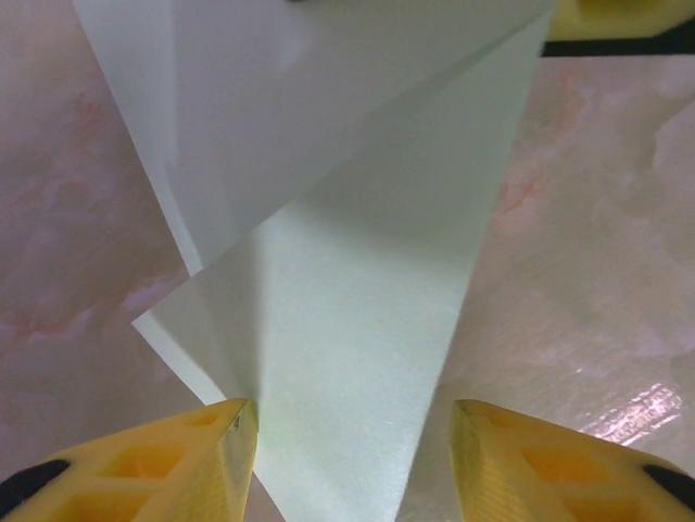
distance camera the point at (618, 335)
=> 110 mm
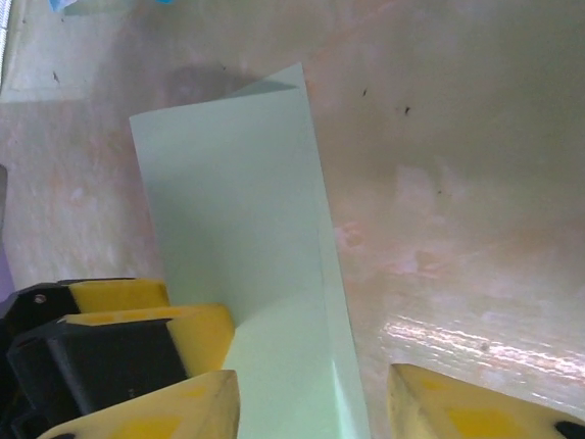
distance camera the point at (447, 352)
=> 134 mm
